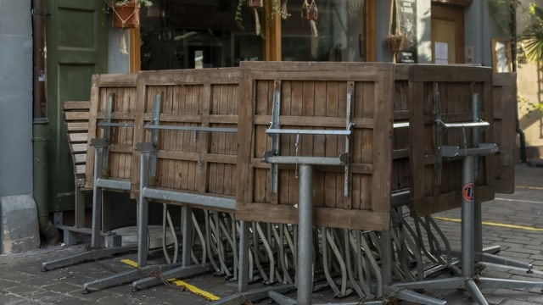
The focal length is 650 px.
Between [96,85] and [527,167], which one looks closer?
[96,85]

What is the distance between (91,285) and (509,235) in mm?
4572

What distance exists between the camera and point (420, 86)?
451 centimetres

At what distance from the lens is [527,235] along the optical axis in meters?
7.24

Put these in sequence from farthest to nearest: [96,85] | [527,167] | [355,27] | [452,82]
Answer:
[527,167], [355,27], [96,85], [452,82]

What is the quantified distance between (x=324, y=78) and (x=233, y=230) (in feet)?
5.91

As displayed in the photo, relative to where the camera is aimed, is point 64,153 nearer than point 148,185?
No

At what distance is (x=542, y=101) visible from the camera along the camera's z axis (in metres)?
14.2

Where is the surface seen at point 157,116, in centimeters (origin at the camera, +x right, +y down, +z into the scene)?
(-93, -29, 531)

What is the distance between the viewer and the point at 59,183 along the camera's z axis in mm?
7039

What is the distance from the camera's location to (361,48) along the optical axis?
10531 mm

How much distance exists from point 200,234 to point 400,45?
595 cm

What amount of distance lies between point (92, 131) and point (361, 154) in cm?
298

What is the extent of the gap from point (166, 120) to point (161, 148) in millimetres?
245

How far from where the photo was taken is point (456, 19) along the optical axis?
12.9m

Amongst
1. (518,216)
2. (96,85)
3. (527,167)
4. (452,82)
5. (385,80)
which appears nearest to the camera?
(385,80)

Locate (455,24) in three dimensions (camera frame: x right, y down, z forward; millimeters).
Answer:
(3617, -2531, 12867)

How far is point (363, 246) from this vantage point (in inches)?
197

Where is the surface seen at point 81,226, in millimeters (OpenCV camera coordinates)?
(-1952, 764, 6727)

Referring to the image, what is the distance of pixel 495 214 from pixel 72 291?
5.64 m

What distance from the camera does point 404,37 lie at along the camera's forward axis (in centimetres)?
1045

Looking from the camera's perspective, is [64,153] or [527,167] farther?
[527,167]

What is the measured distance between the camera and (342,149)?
4.19 meters
